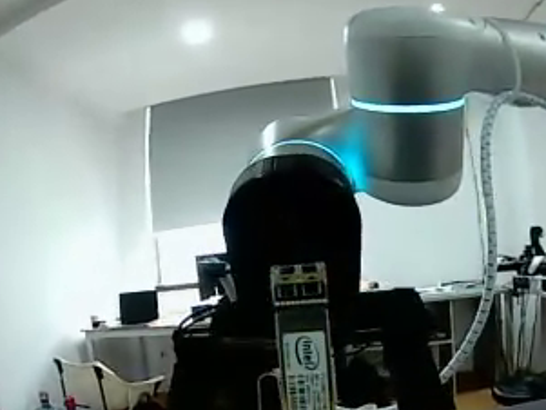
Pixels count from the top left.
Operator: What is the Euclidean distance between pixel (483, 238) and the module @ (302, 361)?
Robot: 2.91 m
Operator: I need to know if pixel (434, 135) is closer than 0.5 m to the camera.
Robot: Yes
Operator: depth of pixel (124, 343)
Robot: 2.87 m
